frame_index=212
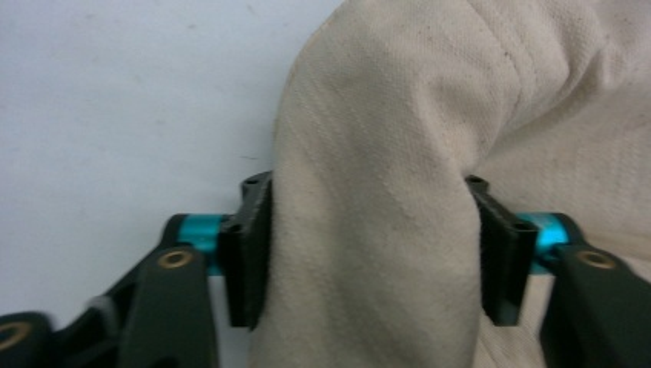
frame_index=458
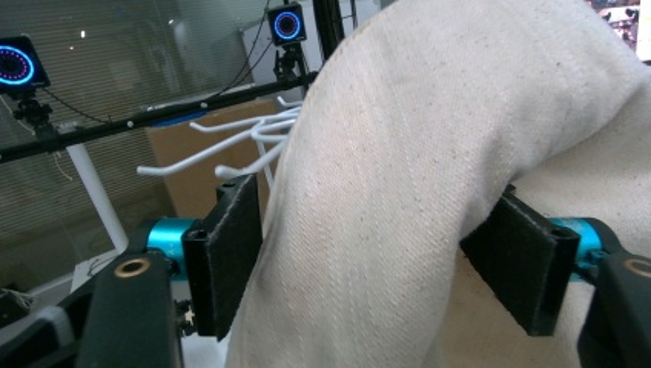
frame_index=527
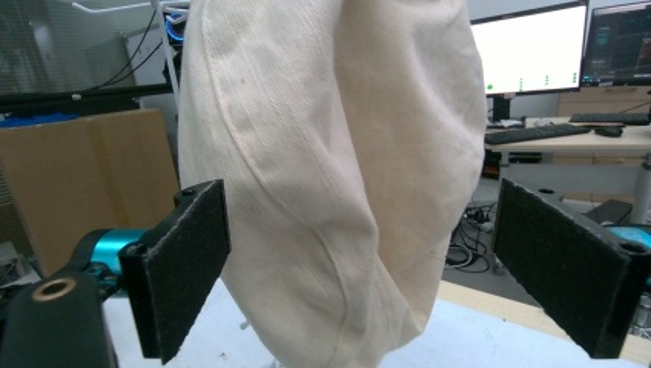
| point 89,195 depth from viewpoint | 172 cm |
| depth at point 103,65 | 244 cm |
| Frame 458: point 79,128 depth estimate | 97 cm |
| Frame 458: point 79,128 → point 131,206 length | 177 cm |
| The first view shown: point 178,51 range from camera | 13 cm |
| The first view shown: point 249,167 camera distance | 11 cm |
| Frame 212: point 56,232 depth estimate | 11 cm |
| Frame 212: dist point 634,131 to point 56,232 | 19 cm |
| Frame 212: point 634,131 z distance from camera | 11 cm |
